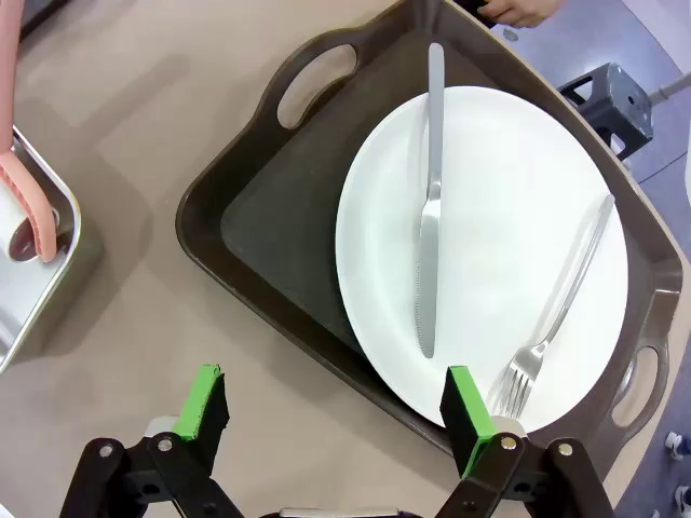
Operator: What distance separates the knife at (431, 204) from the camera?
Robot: 24.6 centimeters
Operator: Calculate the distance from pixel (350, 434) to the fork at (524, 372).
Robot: 12.9 centimeters
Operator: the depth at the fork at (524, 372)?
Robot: 25.3 centimeters
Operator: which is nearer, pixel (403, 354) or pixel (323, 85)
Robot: Pixel (403, 354)
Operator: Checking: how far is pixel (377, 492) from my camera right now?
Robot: 23.8 centimeters
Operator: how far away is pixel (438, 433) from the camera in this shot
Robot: 22.7 centimeters
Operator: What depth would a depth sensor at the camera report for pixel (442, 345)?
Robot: 24.4 centimeters
